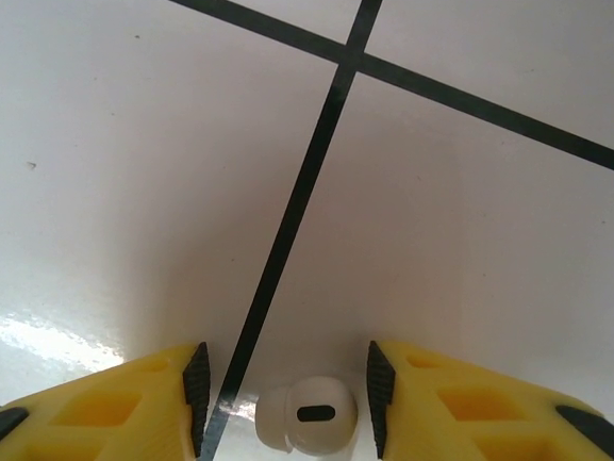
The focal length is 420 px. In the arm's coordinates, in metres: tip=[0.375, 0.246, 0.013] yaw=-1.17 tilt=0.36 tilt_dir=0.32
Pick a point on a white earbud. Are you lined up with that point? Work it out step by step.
White earbud: at (305, 414)
Spot straight below the gripper: (287, 360)
Error right in the image ≈ 0.003 m
Error up in the image ≈ -0.009 m
Image right, in the arm's axes = (cos(yaw), sin(yaw)) = (cos(-1.17), sin(-1.17)) = (0.390, -0.921)
Image up, in the arm's axes = (-sin(yaw), cos(yaw)) = (0.921, 0.390)
Move = error right × image right + error up × image up = 0.003 × (0.390, -0.921) + (-0.009) × (0.921, 0.390) = (-0.007, -0.006) m
Target = tip + move = (0.375, 0.246) + (-0.007, -0.006) = (0.368, 0.240) m
Distance to move = √((-0.007)² + (-0.006)²) = 0.009 m
Lined up (within 0.02 m)? 0.009 < 0.02, so yes
